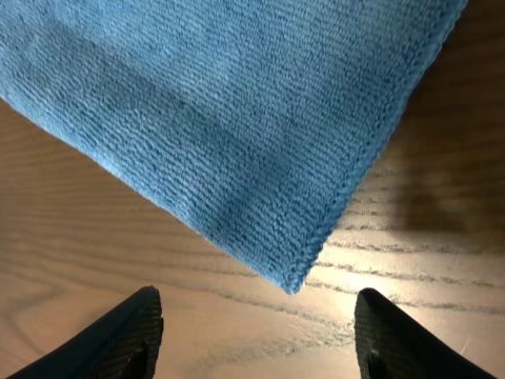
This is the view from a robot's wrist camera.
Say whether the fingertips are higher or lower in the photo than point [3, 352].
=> higher
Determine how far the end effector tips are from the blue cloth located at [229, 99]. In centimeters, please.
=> approx 6.9cm
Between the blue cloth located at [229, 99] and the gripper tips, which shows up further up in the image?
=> the blue cloth located at [229, 99]
